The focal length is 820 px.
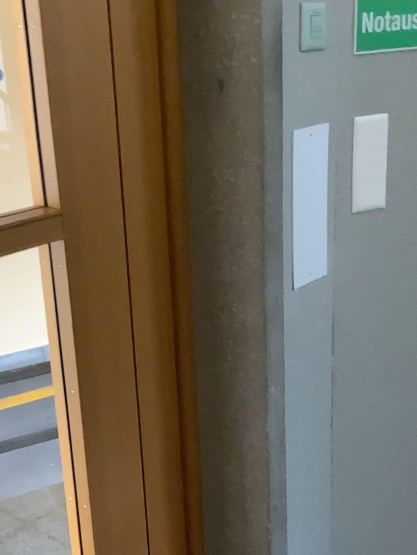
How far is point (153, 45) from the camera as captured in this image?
5.04 ft

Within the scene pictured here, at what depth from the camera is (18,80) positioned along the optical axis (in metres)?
1.33

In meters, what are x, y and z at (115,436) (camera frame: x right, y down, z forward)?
(-0.19, 0.32, 1.63)

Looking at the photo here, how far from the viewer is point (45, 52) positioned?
1346mm

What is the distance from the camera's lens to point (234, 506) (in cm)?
179

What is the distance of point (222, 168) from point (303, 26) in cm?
34

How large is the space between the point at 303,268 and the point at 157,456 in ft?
1.68

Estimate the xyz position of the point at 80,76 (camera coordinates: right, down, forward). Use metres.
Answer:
(-0.22, -0.35, 1.41)

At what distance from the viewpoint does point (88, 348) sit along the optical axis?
1.54 metres

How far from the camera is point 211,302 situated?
1.67m

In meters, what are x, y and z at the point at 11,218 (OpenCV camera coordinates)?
(-0.33, -0.10, 1.36)

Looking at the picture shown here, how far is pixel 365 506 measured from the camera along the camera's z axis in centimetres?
211

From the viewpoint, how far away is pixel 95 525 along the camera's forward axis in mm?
1620

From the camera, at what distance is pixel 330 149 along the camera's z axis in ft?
5.83

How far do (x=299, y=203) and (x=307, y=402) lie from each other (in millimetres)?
469
